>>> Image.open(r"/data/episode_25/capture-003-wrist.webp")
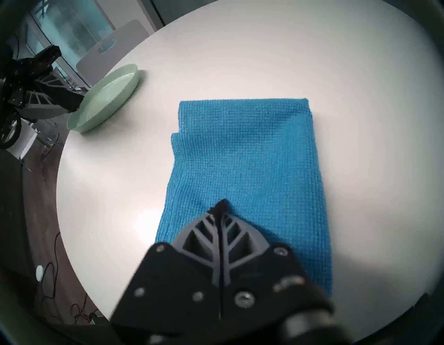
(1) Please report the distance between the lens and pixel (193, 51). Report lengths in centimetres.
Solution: 29.7 centimetres.
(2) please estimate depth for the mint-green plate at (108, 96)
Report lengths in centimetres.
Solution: 32.7 centimetres.
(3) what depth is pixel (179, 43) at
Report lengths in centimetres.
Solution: 34.7 centimetres.
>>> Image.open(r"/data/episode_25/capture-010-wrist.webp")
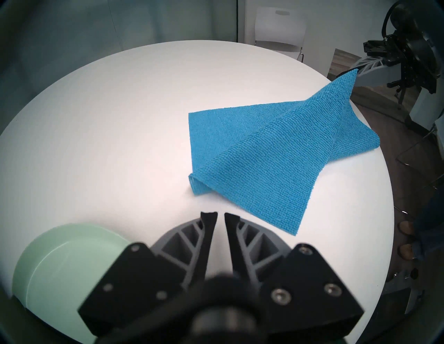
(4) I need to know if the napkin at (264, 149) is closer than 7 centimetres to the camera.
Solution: Nope.
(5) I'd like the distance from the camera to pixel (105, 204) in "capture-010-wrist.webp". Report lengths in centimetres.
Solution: 16.0 centimetres.
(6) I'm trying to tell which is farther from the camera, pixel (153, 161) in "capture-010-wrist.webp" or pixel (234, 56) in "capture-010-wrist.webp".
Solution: Pixel (234, 56) in "capture-010-wrist.webp".
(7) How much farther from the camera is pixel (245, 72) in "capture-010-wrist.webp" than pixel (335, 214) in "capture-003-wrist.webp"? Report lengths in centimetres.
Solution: 24.2 centimetres.
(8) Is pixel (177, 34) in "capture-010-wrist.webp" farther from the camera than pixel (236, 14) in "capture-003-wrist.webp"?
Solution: Yep.
